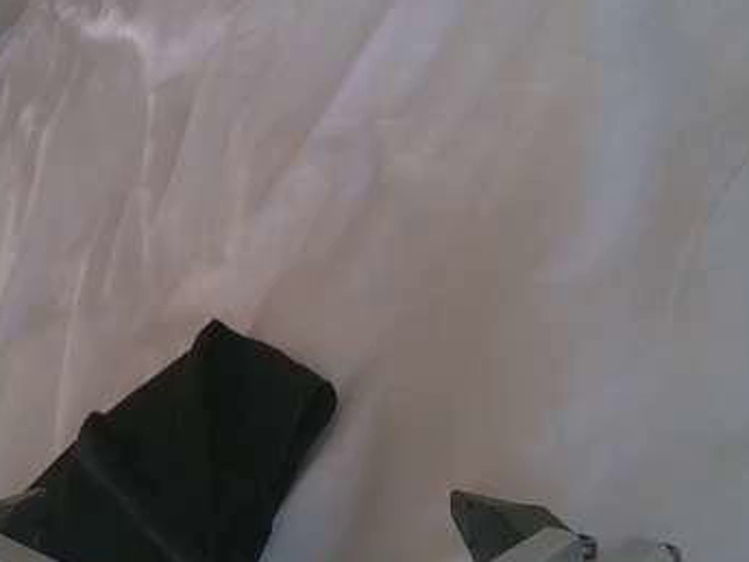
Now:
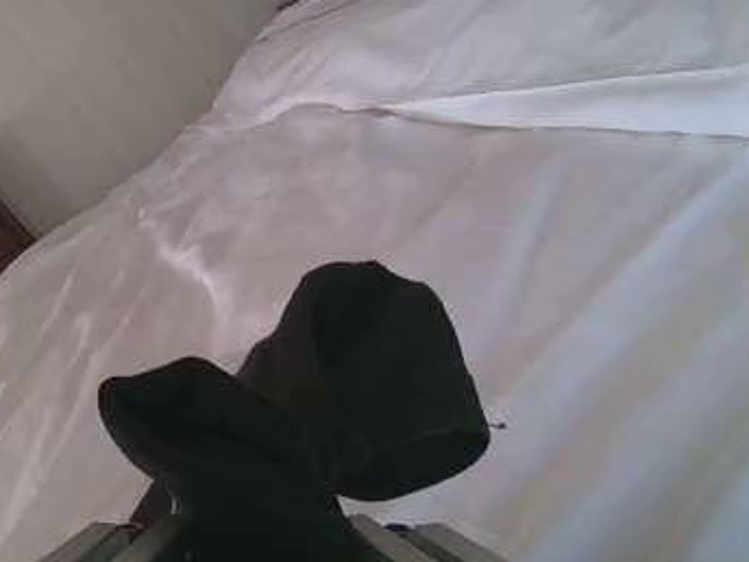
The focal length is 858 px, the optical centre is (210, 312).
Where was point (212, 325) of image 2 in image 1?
[141, 66]
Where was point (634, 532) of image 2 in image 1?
[509, 63]
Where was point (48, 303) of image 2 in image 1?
out of view
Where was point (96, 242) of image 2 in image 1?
[23, 50]
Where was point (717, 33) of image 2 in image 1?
out of view
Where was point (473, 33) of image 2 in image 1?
out of view
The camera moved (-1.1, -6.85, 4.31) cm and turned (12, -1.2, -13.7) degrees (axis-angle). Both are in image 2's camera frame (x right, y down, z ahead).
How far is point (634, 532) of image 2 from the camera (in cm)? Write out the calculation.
Match in image 1: (509, 63)
Lens distortion: small
With the camera's turn undone = (509, 63) rotated by (-12, 1.2, 13.7) degrees = (549, 324)
Parallax in y = 324 − 532 = -208 px
Pixels from centre = 324 − 312 = 12 px
Depth = (focal length × move down − pixels from centre × move ahead) ÷ parallax = (858 × (-6.85) − 12 × 4.31) ÷ (-208) = (-5877.3 − 51.72) ÷ (-208) = -5929.02 ÷ (-208) = 28.5 cm
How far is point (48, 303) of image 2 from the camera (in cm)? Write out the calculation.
Match in image 1: out of view, so can't triangulate
Estimated depth ≈ 115.4 cm
